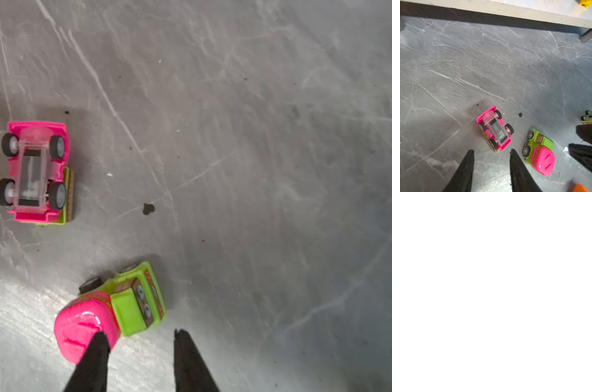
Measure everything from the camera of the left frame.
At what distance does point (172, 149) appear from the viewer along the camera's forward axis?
0.525 feet

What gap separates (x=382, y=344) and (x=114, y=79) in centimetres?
20.3

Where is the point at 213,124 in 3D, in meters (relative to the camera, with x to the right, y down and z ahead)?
(0.009, -0.039, 0.164)

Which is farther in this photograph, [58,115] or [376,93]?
[376,93]

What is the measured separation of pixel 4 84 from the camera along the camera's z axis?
146mm

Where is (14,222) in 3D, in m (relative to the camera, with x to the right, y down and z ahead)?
(-0.108, 0.015, 0.144)

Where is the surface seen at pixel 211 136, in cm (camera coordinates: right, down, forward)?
(0.7, -3.3, 16.4)

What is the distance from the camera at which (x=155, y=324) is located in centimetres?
13.8

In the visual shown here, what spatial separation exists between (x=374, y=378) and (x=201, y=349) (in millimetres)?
92

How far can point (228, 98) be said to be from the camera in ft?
0.545

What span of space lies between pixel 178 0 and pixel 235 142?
0.088 m

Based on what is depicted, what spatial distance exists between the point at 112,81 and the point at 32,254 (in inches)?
4.25

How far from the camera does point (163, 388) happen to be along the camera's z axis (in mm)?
154

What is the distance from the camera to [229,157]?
6.48 inches

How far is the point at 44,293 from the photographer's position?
0.146 meters

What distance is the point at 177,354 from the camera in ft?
0.299

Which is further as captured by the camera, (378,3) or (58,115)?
(378,3)

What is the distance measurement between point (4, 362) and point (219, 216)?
0.483 feet

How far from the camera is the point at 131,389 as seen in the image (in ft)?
0.496
